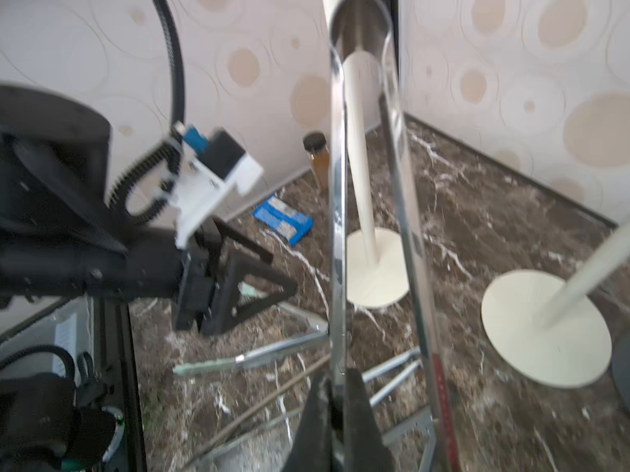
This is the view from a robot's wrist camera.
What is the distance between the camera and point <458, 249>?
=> About 40.8 cm from the camera.
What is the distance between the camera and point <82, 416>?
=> About 35.1 cm from the camera.
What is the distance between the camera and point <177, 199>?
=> About 22.0 cm from the camera.
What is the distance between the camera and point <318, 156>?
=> About 50.2 cm from the camera.
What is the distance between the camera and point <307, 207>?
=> About 54.9 cm from the camera.
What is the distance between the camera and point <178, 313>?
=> About 20.8 cm from the camera.
